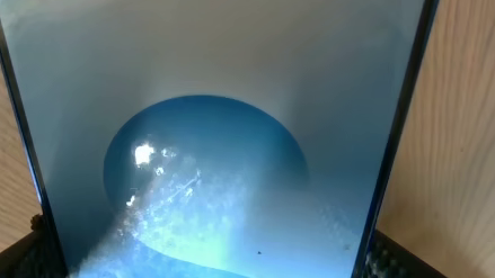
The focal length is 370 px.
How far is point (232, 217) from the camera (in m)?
0.083
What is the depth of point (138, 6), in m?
0.063
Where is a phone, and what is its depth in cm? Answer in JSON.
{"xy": [211, 48], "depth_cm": 6.5}
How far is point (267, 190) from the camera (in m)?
0.079
